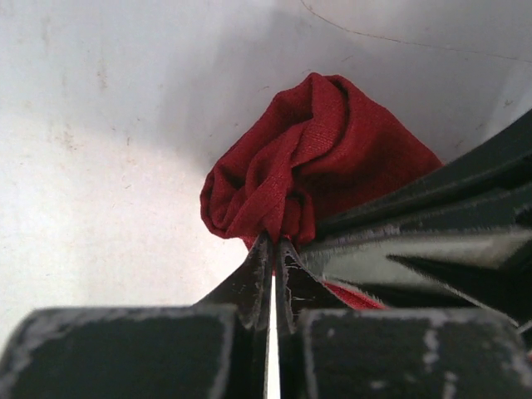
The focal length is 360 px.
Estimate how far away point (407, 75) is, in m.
0.147
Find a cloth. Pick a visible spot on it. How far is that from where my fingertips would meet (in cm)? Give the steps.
Where the fingertips would meet: pixel (276, 243), depth ~ 14.9 cm
Cloth: pixel (326, 154), depth ~ 13.1 cm
Forward = object depth - fingertip depth = 13.1 - 14.9 = -1.8 cm
Right of the fingertips ~ 1.8 cm
Down from the fingertips ~ -3.5 cm
Total distance = sqrt(forward**2 + right**2 + down**2) = sqrt((-1.8)**2 + 1.8**2 + (-3.5)**2) = 4.3 cm
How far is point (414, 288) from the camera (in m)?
0.134
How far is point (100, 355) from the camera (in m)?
0.032
